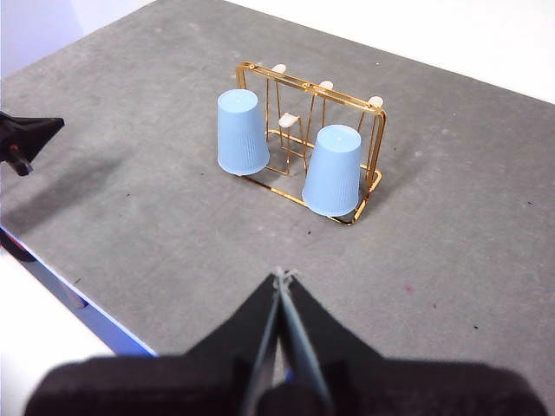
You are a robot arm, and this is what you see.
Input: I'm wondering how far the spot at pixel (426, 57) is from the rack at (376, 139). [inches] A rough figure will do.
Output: Best guess: 17 in.
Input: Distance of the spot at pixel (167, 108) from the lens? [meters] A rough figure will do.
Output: The camera is 0.76 m from the spot at pixel (167, 108).
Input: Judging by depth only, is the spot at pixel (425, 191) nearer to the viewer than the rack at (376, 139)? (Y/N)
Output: N.
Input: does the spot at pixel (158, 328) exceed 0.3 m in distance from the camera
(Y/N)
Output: Y.
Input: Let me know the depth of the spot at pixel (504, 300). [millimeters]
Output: I'd estimate 507 mm.
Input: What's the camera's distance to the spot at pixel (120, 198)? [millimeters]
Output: 621 mm or so.
